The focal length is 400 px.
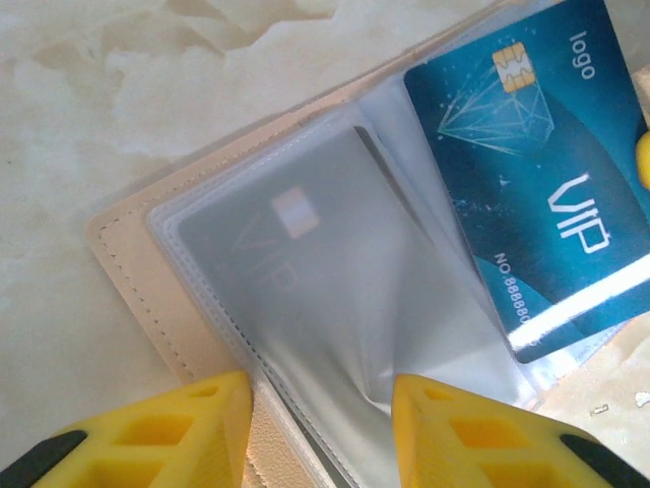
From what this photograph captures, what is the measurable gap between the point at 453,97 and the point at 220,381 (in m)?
0.09

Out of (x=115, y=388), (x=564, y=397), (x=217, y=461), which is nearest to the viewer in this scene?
(x=217, y=461)

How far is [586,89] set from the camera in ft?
0.34

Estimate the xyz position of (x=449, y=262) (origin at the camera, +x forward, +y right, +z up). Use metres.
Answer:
(0.108, 0.036, -0.004)

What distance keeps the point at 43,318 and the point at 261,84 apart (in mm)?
81

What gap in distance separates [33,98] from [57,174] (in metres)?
0.02

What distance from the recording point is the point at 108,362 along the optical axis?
0.308ft

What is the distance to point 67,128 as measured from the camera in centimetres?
9.9

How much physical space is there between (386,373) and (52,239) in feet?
0.29

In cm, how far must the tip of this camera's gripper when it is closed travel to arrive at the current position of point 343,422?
1.5

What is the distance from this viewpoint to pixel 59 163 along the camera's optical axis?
3.84 inches

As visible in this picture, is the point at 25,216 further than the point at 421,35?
No

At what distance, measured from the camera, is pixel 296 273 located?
10.3 centimetres

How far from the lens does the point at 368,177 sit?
0.351 ft

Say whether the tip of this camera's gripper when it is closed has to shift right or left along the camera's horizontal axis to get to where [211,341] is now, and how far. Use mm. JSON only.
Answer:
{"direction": "left", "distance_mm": 27}

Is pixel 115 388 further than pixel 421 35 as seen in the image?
No

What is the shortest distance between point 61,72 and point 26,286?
0.05m

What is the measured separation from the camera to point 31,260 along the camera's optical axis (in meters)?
0.09

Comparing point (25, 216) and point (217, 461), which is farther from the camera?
point (25, 216)

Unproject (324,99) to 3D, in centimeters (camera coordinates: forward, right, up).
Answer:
(11.4, 0.2, 4.2)

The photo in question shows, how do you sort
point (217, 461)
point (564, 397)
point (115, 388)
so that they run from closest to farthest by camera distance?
point (217, 461) < point (115, 388) < point (564, 397)

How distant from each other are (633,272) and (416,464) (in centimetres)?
8.2

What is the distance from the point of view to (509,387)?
11.0 centimetres

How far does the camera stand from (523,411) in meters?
0.07

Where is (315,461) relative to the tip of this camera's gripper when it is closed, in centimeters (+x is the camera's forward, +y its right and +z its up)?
(0.7, -0.2, -2.0)

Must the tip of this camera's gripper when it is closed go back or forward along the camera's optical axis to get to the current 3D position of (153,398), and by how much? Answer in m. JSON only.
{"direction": "back", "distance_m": 0.017}

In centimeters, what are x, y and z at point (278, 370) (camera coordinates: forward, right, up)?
(10.1, -1.0, -3.1)
